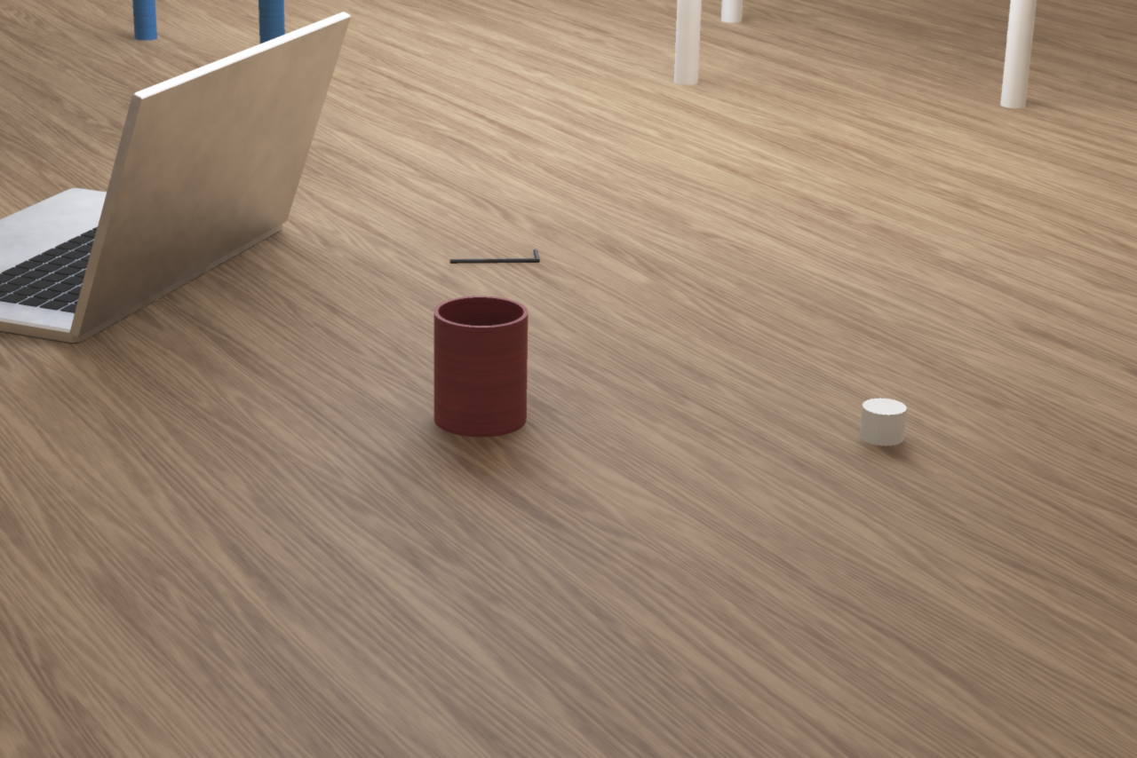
What is the true 3D distance from the mug located at (480, 366) to the cap located at (883, 422) in feet? Use a full sentence. -> distance from the mug located at (480, 366) to the cap located at (883, 422) is roughly 0.9ft
For this image, determine the depth of the hex key located at (498, 260). Use feet. Use a full sentence. -> Seen from the camera, the hex key located at (498, 260) lies at a depth of 5.8ft.
Measure the straight-line distance from the hex key located at (498, 260) to the laptop located at (172, 190). Use feet. Use a full sentence. -> Taking depth into account, the hex key located at (498, 260) and the laptop located at (172, 190) are 1.0ft apart.
Need depth of the laptop located at (172, 190) from the camera. Use feet. Use a full sentence. -> The camera sees the laptop located at (172, 190) at a depth of 5.2ft.
Straight-line distance, pixel (207, 216) to pixel (896, 407) in feet? Tell me briefly. -> The Euclidean distance from pixel (207, 216) to pixel (896, 407) measures 2.0ft.
what depth is pixel (271, 59) at
Use feet. Tell me briefly. -> Pixel (271, 59) appears at a camera distance of 5.4ft.
How far into the scene is pixel (804, 591), counting from the camera in feet? Tell me briefly. -> From the viewpoint of this photo, pixel (804, 591) is 3.9ft away.
Say the depth of the mug located at (480, 366). Use feet. Tell me briefly. -> The depth of the mug located at (480, 366) is 4.6ft.
